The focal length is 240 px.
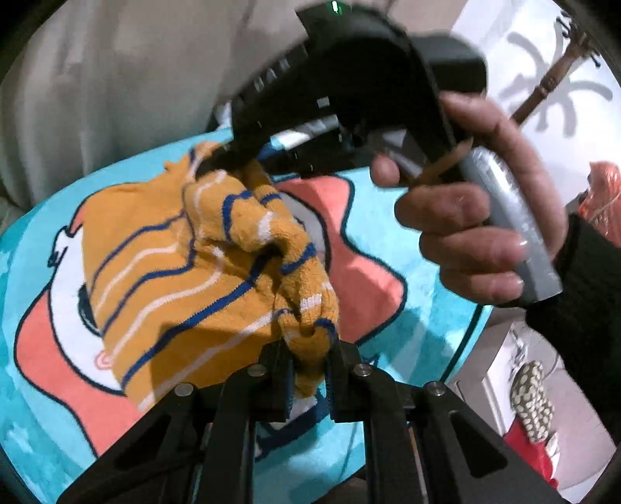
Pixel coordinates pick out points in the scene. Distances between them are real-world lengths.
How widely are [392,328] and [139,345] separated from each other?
0.270m

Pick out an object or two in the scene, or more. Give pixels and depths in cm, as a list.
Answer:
- turquoise cartoon-print blanket [423,349]: 27.6 cm

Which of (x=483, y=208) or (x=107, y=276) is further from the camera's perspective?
(x=107, y=276)

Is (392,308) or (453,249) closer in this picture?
(453,249)

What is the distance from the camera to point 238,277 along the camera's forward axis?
0.601 feet

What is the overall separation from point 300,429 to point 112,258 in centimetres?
24.0

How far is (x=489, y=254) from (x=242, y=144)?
0.505ft

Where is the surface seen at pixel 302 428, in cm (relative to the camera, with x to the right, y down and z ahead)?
(-0.9, 16.1, 18.9)

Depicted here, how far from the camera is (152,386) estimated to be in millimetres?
131

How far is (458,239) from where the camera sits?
9.1 cm

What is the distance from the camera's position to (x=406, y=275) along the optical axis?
317 mm

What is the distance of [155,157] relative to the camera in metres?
0.276

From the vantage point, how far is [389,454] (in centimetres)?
4.2

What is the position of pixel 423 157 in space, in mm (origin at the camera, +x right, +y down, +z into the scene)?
(53, -49, 95)

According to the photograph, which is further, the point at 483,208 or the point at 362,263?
the point at 362,263

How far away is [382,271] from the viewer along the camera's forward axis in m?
0.307

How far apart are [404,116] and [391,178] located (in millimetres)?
34

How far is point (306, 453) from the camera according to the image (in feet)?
0.594
